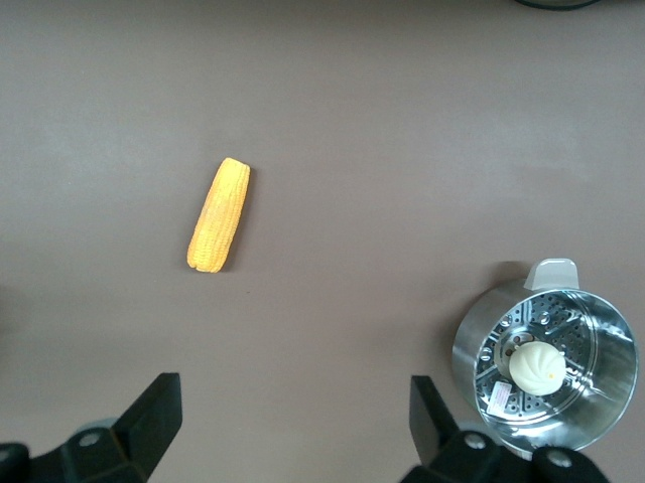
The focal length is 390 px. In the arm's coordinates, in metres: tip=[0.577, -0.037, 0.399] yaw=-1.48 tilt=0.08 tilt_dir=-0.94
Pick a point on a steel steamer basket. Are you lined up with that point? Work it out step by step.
Steel steamer basket: at (474, 353)
Going straight down, the gripper lands at: (297, 263)
Gap right in the picture ≈ 0.236 m
Gap up in the picture ≈ -0.120 m
Picture right, in the arm's axes = (cos(yaw), sin(yaw)) = (cos(-1.48), sin(-1.48)) = (0.091, -0.996)
Picture up, in the arm's axes = (-sin(yaw), cos(yaw)) = (0.996, 0.091)
Move = gap right · picture right + gap up · picture up = 0.236 · (0.091, -0.996) + (-0.120) · (0.996, 0.091) = (-0.098, -0.246) m
New position = tip + move = (0.577, -0.037) + (-0.098, -0.246) = (0.479, -0.283) m
Distance to move = √((-0.098)² + (-0.246)²) = 0.265 m
Lined up (within 0.02 m)? 0.265 ≥ 0.02, so no
